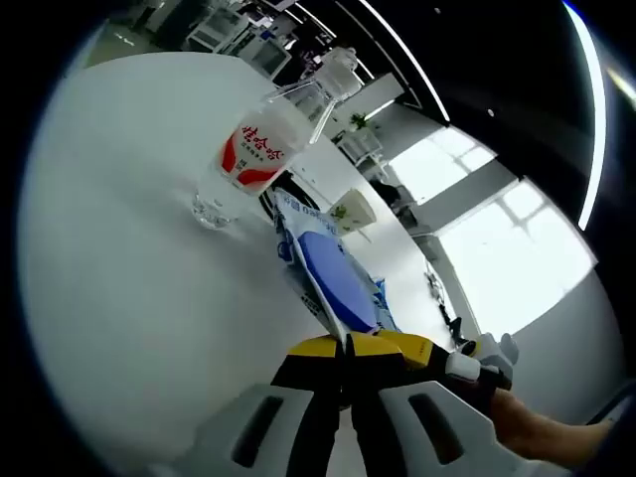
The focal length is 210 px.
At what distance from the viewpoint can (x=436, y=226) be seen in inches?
108.94

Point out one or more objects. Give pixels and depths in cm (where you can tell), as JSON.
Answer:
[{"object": "white table", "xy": [119, 249]}, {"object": "clear water bottle", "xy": [254, 149]}, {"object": "paper cup", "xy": [350, 210], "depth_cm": 34.3}]

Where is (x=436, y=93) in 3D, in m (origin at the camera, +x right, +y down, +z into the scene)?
(1.899, -2.942, 2.987)

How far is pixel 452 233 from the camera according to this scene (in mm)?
2621

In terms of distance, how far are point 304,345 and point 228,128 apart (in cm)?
34.2

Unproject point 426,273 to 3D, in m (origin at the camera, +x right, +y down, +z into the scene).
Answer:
(0.515, 0.169, 1.156)

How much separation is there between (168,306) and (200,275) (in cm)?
4.1

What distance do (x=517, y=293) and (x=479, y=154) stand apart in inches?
98.44

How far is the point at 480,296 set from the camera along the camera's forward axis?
6.547ft

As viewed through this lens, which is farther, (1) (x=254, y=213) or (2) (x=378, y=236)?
(2) (x=378, y=236)

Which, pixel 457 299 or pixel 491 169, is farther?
pixel 491 169

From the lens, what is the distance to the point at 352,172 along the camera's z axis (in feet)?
2.917

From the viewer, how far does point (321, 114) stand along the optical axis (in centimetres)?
12.6

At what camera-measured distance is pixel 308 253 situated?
5.46 inches

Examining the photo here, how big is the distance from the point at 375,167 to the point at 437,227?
4.401 feet

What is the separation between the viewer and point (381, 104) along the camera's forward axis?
463.1 centimetres

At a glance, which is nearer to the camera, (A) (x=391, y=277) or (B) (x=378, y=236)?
(A) (x=391, y=277)

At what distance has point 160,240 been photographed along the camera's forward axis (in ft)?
0.399
